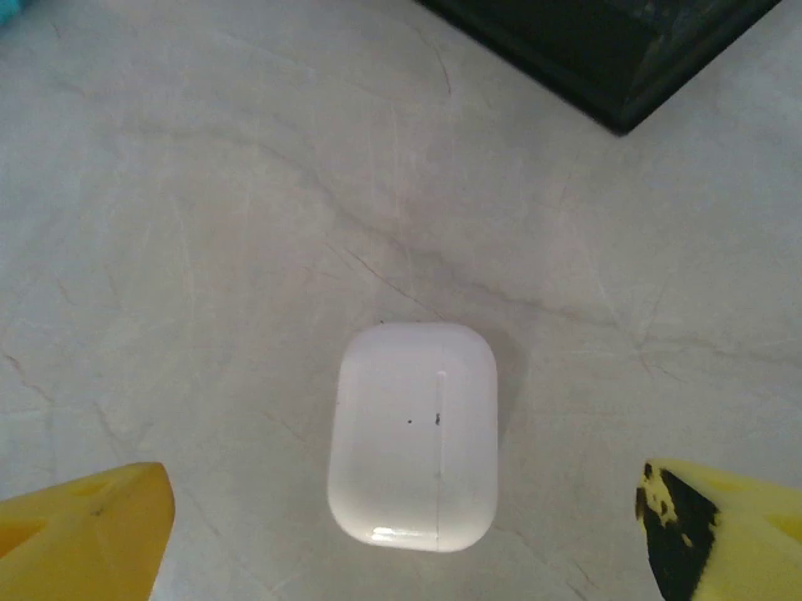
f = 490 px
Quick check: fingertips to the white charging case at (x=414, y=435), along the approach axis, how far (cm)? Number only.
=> 3.0
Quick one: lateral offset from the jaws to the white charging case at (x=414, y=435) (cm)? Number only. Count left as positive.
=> -0.3
